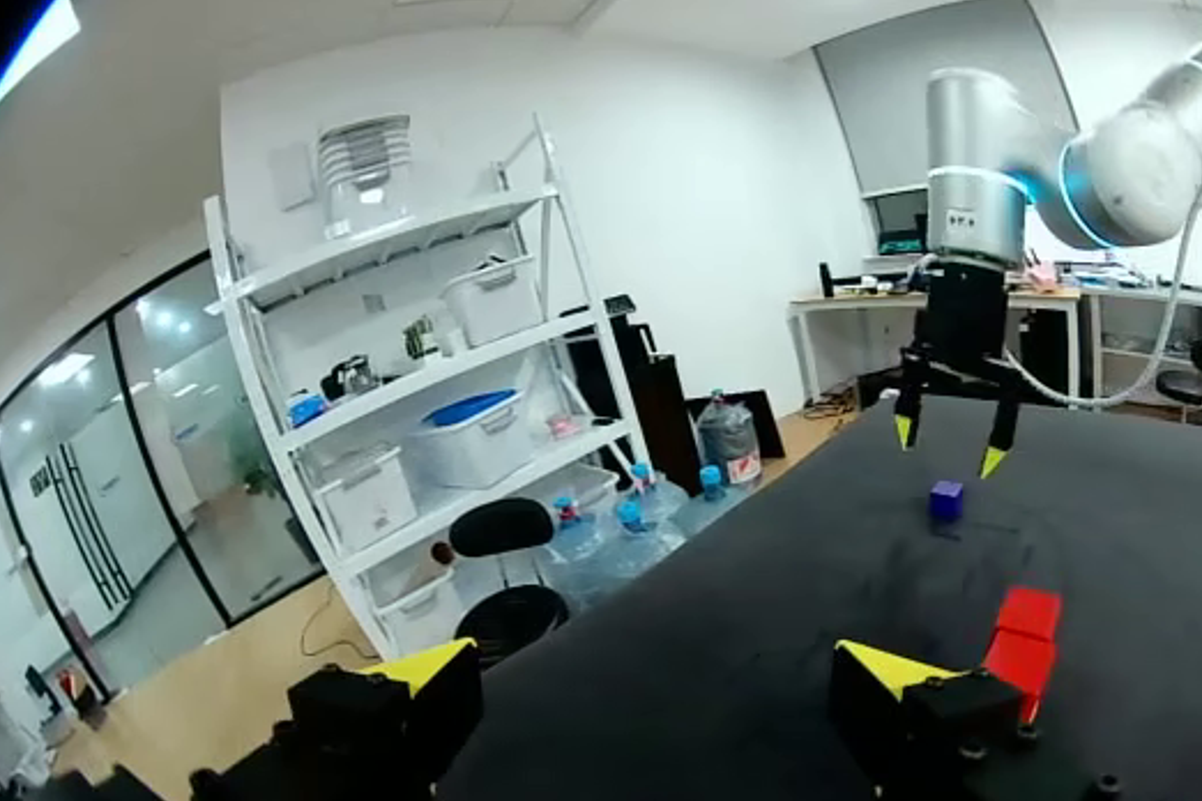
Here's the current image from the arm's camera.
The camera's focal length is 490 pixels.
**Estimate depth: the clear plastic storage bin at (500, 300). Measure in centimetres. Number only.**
134.5

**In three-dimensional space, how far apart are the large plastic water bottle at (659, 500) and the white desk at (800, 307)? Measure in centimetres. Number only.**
167.2

